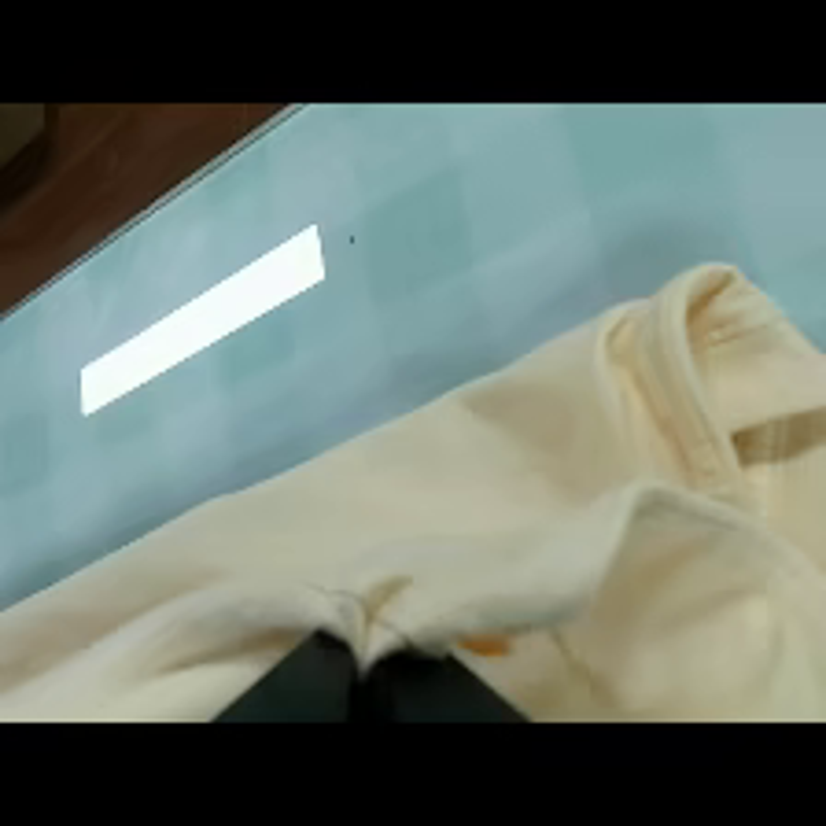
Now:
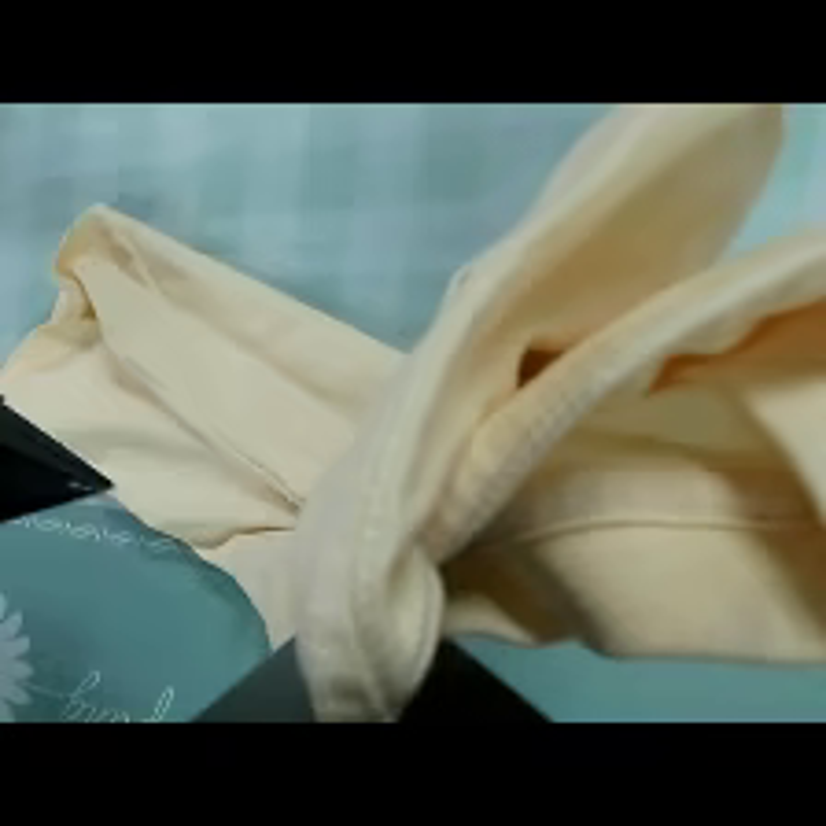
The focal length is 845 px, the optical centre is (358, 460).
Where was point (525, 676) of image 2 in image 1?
out of view
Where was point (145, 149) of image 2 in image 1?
out of view
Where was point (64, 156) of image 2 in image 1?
out of view
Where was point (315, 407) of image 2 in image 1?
out of view
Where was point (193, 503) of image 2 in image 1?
out of view
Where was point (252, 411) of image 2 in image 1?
out of view
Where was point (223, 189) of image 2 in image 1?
out of view
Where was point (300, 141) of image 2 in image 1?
out of view
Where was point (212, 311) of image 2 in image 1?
out of view
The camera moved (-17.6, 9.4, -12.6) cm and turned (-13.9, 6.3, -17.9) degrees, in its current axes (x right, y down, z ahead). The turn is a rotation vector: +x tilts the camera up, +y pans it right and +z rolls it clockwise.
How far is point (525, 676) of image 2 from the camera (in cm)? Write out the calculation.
In image 1: out of view, so can't triangulate
Depth by eye ≈ 41.6 cm
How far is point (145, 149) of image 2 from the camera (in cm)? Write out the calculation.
In image 1: out of view, so can't triangulate
Depth by eye ≈ 57.0 cm
